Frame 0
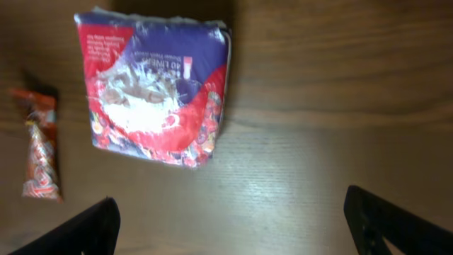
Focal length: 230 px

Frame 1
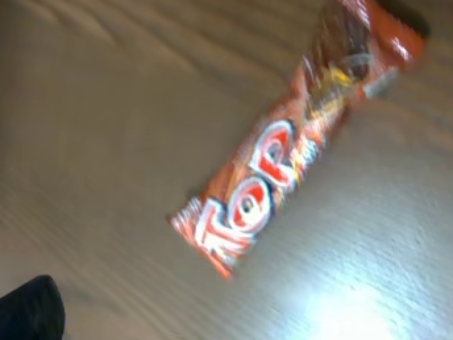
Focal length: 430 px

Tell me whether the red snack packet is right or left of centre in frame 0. Left.
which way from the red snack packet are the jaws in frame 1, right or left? Left.
